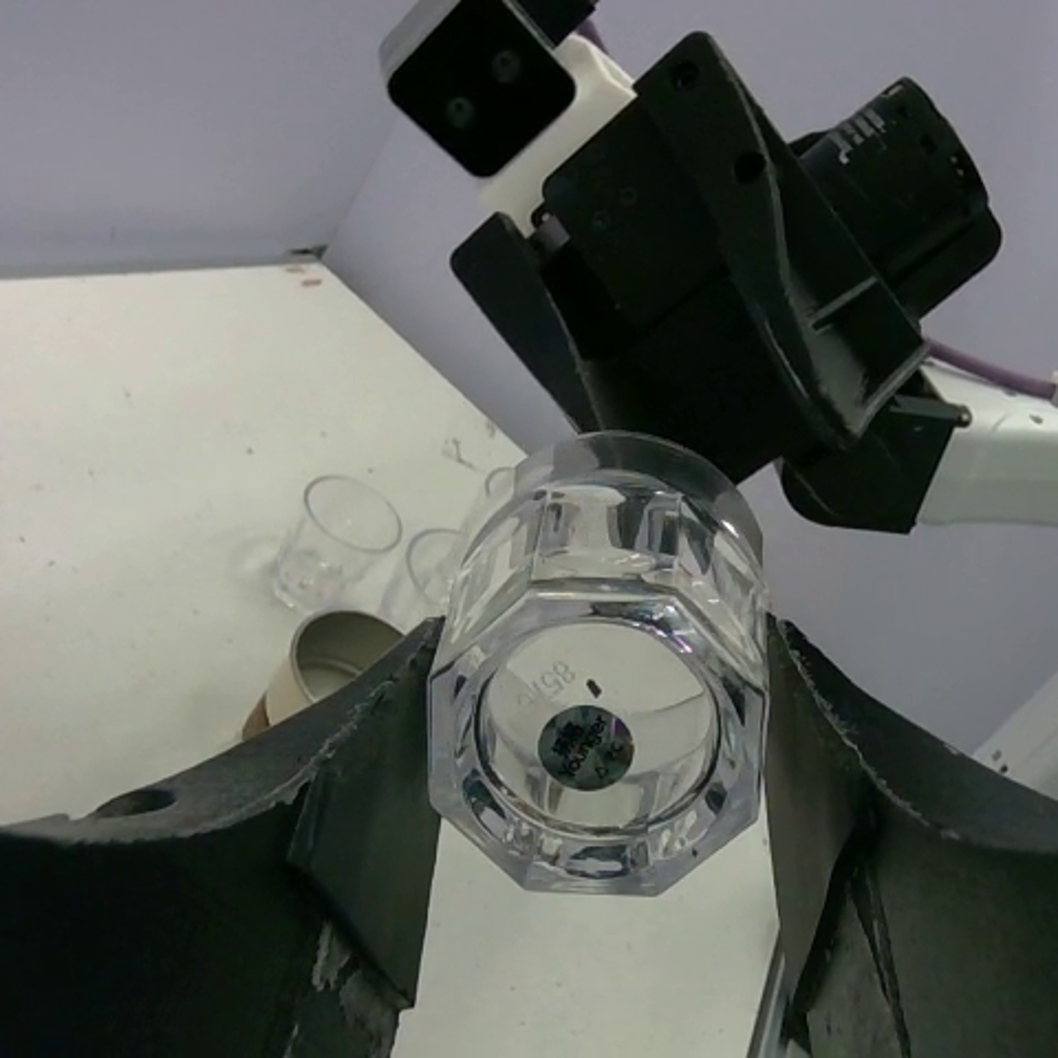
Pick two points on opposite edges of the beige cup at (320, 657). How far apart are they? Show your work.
Physical size ≈ 7.4 cm
Endpoints: (253, 708), (373, 618)
Apparent size = √((373 - 253)² + (708 - 618)²) = 150 px
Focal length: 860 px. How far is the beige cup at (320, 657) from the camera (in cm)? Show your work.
Depth = focal length · physical size / apparent size = 860 · 7.4 / 150 = 42.4 cm
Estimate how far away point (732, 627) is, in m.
0.123
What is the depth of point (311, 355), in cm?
74.8
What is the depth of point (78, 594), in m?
0.451
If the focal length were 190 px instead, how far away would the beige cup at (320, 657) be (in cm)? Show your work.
Depth = focal length · physical size / apparent size = 190 · 7.4 / 150 = 9.4 cm
